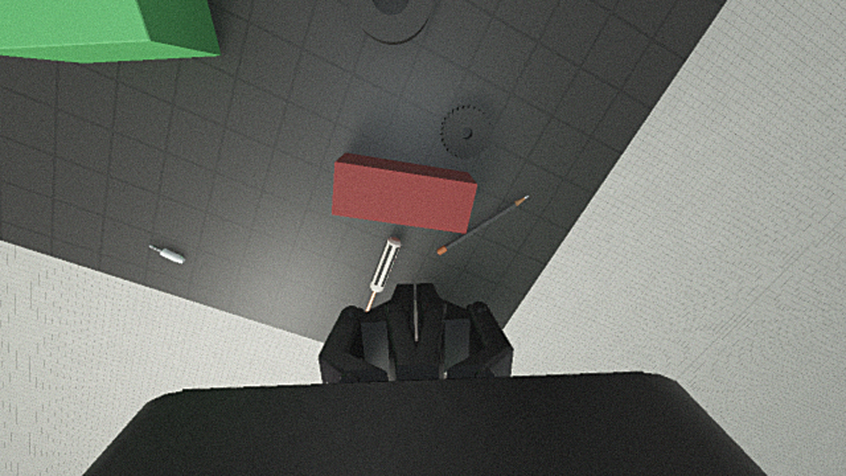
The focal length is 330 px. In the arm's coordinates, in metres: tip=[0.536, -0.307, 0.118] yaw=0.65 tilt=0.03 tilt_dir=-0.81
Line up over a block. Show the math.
Block: at (402, 193)
Going straight down, the gripper lands at: (411, 192)
Offset right in the picture ≈ -0.008 m
Offset up in the picture ≈ -0.001 m
Picture right, in the arm's axes = (cos(yaw), sin(yaw)) = (cos(0.65), sin(0.65)) = (0.796, 0.605)
Picture up, in the arm's axes = (-sin(yaw), cos(yaw)) = (-0.605, 0.796)
Move = offset right * picture right + offset up * picture up = -0.008 * (0.796, 0.605) + (-0.001) * (-0.605, 0.796) = (-0.006, -0.006) m
New position = tip + move = (0.536, -0.307) + (-0.006, -0.006) = (0.530, -0.313) m
Distance to move = sqrt((-0.006)^2 + (-0.006)^2) = 0.008 m
Lined up already (within 0.02 m)? 0.008 < 0.02, so yes
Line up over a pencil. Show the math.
Pencil: at (480, 225)
Going straight down, the gripper lands at: (411, 192)
Offset right in the picture ≈ 0.075 m
Offset up in the picture ≈ -0.050 m
Picture right, in the arm's axes = (cos(yaw), sin(yaw)) = (cos(0.65), sin(0.65)) = (0.796, 0.605)
Picture up, in the arm's axes = (-sin(yaw), cos(yaw)) = (-0.605, 0.796)
Move = offset right * picture right + offset up * picture up = 0.075 * (0.796, 0.605) + (-0.050) * (-0.605, 0.796) = (0.090, 0.006) m
New position = tip + move = (0.536, -0.307) + (0.090, 0.006) = (0.626, -0.301) m
Distance to move = sqrt(0.090^2 + 0.006^2) = 0.090 m
Lined up already (within 0.02 m)? 0.090 >= 0.02, so no
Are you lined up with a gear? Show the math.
Gear: at (475, 136)
Going straight down, the gripper lands at: (411, 192)
Offset right in the picture ≈ 0.062 m
Offset up in the picture ≈ 0.043 m
Picture right, in the arm's axes = (cos(yaw), sin(yaw)) = (cos(0.65), sin(0.65)) = (0.796, 0.605)
Picture up, in the arm's axes = (-sin(yaw), cos(yaw)) = (-0.605, 0.796)
Move = offset right * picture right + offset up * picture up = 0.062 * (0.796, 0.605) + 0.043 * (-0.605, 0.796) = (0.023, 0.072) m
New position = tip + move = (0.536, -0.307) + (0.023, 0.072) = (0.559, -0.235) m
Distance to move = sqrt(0.023^2 + 0.072^2) = 0.076 m
Lined up (within 0.02 m)? 0.076 >= 0.02, so no
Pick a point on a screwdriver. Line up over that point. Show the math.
Screwdriver: at (384, 267)
Going straight down, the gripper lands at: (411, 192)
Offset right in the picture ≈ -0.033 m
Offset up in the picture ≈ -0.094 m
Picture right, in the arm's axes = (cos(yaw), sin(yaw)) = (cos(0.65), sin(0.65)) = (0.796, 0.605)
Picture up, in the arm's axes = (-sin(yaw), cos(yaw)) = (-0.605, 0.796)
Move = offset right * picture right + offset up * picture up = -0.033 * (0.796, 0.605) + (-0.094) * (-0.605, 0.796) = (0.031, -0.095) m
New position = tip + move = (0.536, -0.307) + (0.031, -0.095) = (0.567, -0.402) m
Distance to move = sqrt(0.031^2 + (-0.095)^2) = 0.100 m
Lined up already (within 0.02 m)? 0.100 >= 0.02, so no
